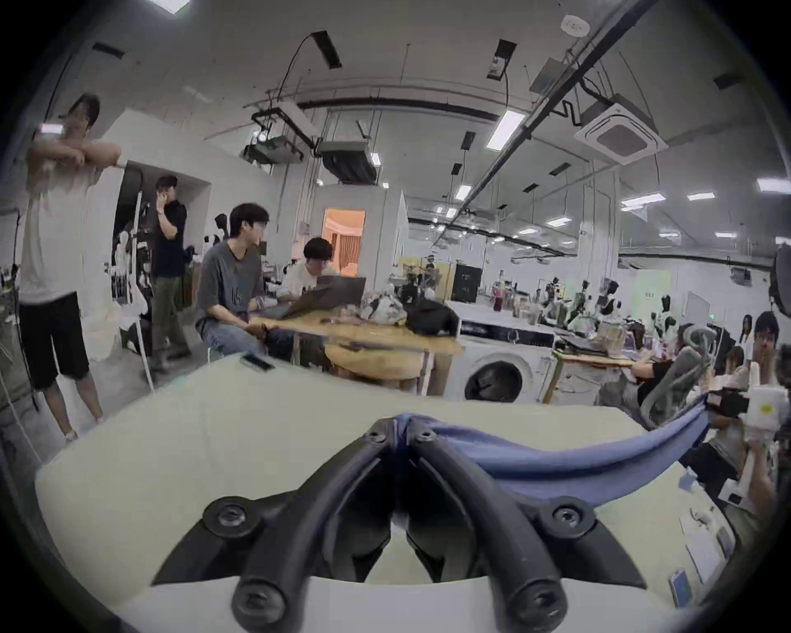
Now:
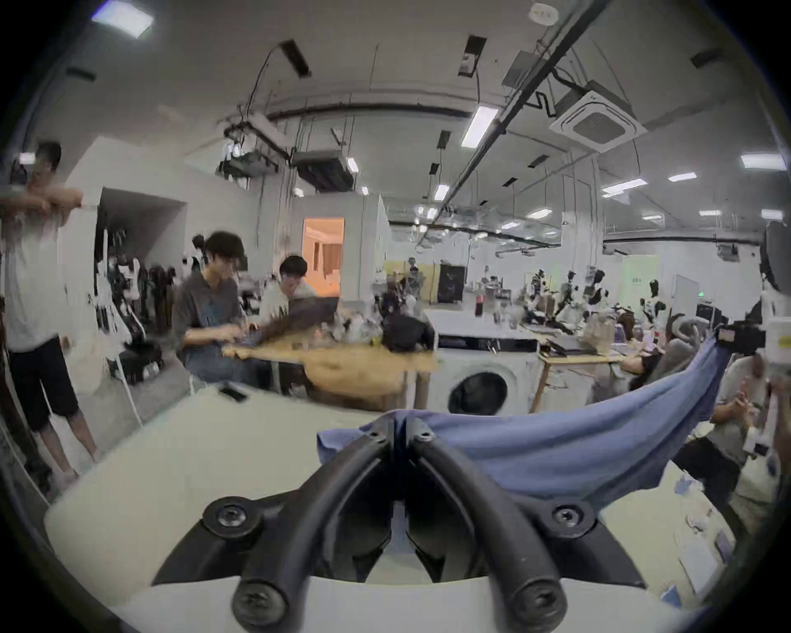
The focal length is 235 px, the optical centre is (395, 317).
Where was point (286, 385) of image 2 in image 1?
[305, 364]
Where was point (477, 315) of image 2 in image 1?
[496, 310]
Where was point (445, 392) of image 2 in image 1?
[464, 379]
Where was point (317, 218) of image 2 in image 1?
[337, 209]
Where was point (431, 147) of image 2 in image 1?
[455, 147]
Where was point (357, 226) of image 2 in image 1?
[378, 220]
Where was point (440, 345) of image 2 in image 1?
[462, 332]
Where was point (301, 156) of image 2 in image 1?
[327, 146]
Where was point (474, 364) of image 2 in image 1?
[493, 353]
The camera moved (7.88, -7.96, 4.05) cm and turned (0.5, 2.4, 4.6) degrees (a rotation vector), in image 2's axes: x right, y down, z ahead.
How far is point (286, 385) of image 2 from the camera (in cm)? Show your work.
Same point in image 1: (305, 364)
Lens distortion: too large to triangulate
Depth ≈ 144.7 cm
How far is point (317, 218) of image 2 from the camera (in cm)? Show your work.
Same point in image 1: (337, 209)
Lens distortion: too large to triangulate
Depth ≈ 550.4 cm
